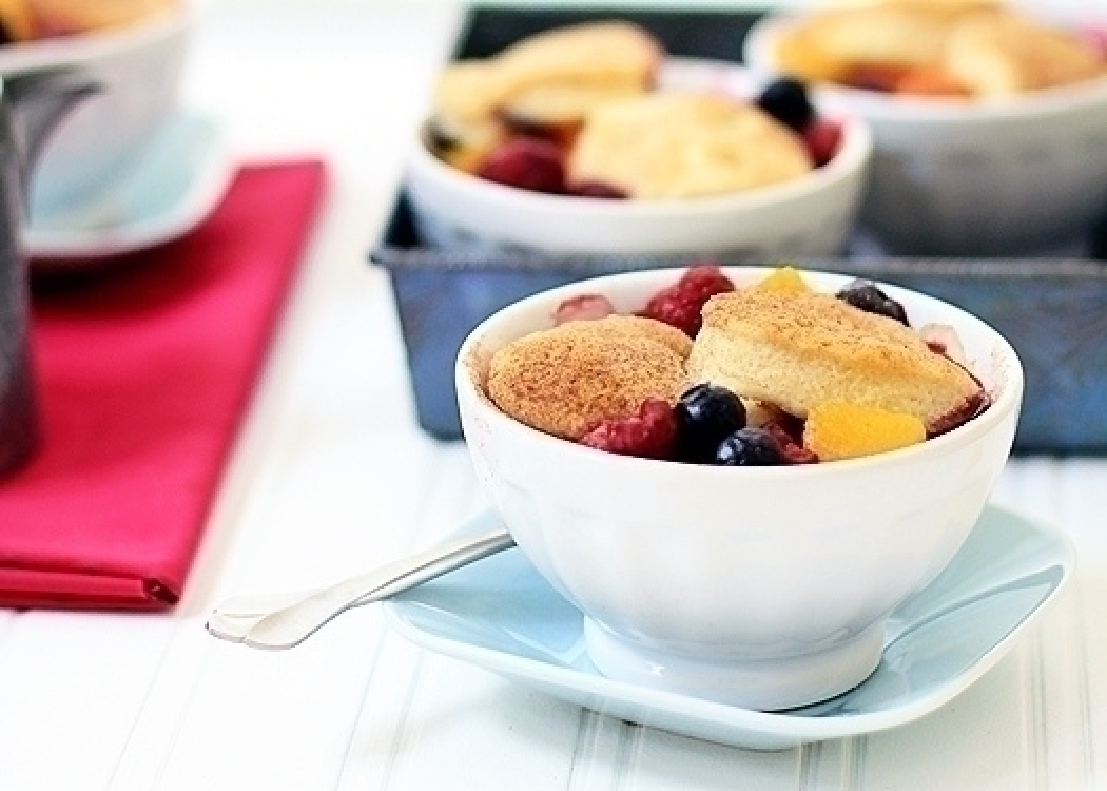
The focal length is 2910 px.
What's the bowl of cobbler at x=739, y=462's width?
4.4 inches.
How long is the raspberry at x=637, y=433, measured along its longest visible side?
0.8 inches.
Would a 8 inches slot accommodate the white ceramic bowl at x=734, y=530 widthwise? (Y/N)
Y.
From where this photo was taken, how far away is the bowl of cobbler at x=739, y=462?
23.3 inches.
